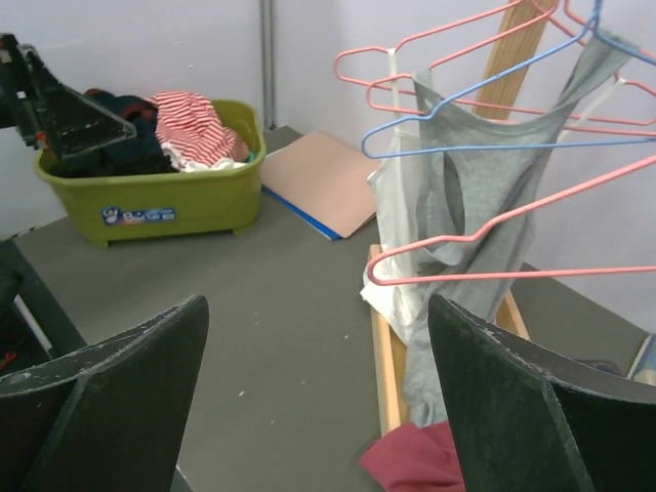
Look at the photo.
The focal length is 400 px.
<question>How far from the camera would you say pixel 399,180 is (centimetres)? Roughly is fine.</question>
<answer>56 cm</answer>
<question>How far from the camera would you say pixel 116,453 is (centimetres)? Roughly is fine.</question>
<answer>8 cm</answer>
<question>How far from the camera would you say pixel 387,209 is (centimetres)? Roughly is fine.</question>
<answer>60 cm</answer>
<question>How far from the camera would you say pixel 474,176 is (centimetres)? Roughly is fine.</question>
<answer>48 cm</answer>
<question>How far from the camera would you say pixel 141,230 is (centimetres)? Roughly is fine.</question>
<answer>73 cm</answer>
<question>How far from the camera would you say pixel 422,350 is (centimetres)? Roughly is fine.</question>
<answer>59 cm</answer>
